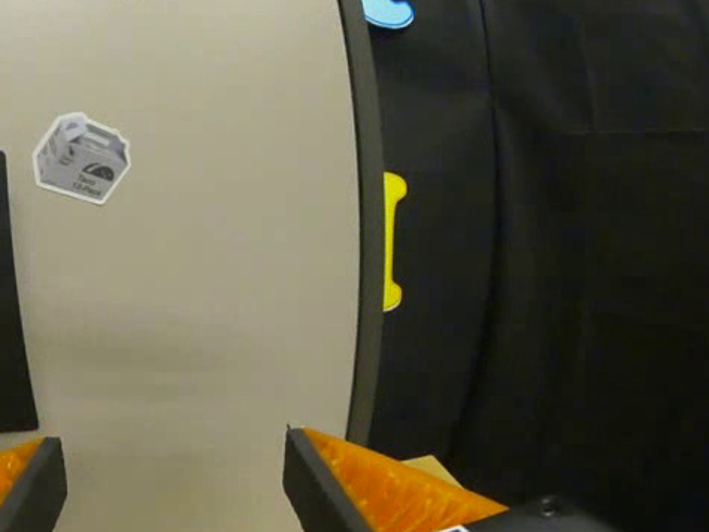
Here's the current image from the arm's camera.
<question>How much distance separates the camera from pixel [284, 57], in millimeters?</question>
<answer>247 millimeters</answer>
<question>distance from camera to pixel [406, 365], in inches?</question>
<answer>45.6 inches</answer>
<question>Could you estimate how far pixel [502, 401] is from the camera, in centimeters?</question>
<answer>117.9 centimeters</answer>
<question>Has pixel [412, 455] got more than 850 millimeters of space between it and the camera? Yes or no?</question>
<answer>Yes</answer>
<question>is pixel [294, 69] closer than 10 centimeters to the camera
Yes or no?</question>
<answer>No</answer>
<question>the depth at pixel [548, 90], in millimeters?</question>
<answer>999 millimeters</answer>
